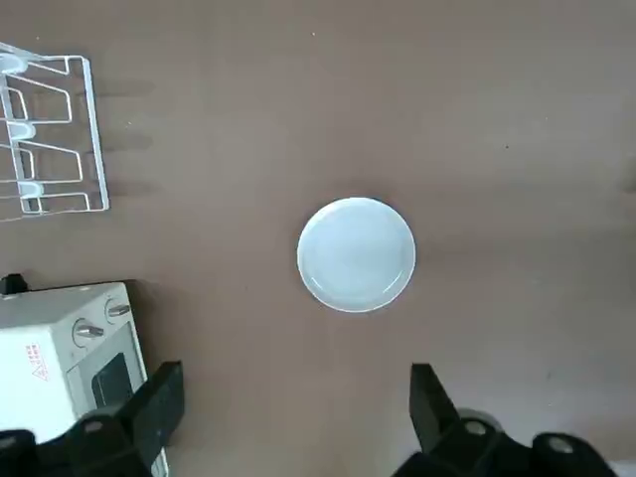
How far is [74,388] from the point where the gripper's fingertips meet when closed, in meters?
0.443

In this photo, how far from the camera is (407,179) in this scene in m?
0.600

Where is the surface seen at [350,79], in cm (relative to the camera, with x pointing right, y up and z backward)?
(4.6, 24.4, -57.3)

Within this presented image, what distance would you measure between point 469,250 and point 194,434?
58.3cm

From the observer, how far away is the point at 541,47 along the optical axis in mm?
559

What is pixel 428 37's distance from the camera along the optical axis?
0.559m

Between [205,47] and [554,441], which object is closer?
[554,441]

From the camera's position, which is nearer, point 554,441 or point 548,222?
point 554,441

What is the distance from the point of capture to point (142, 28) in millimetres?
564

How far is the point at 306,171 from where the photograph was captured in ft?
1.970

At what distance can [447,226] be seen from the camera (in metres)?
0.613

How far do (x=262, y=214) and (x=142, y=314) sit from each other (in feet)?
0.890

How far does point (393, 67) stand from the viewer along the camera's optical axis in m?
0.568

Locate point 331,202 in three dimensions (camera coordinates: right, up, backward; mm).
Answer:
(18, 66, -610)

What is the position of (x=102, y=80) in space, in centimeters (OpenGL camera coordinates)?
(-32.9, 24.7, -57.9)

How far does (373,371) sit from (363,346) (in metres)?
0.050

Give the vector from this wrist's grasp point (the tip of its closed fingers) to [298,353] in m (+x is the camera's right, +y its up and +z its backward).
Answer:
(-0.028, -0.137, -0.506)

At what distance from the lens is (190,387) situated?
678 mm

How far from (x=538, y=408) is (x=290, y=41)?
737 mm

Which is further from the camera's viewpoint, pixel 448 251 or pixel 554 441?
pixel 448 251

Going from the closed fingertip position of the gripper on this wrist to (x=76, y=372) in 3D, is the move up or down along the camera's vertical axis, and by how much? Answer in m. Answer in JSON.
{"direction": "down", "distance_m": 0.108}

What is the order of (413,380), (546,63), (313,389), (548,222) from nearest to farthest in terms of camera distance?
(413,380) → (546,63) → (548,222) → (313,389)

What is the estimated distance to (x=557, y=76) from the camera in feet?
1.857

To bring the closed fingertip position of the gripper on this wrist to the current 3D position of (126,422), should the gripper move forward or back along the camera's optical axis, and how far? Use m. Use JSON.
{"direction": "back", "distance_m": 0.050}

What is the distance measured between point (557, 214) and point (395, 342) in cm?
33.2

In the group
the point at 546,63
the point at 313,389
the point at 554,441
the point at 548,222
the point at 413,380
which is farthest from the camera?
the point at 313,389

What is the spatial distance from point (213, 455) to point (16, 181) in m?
0.575
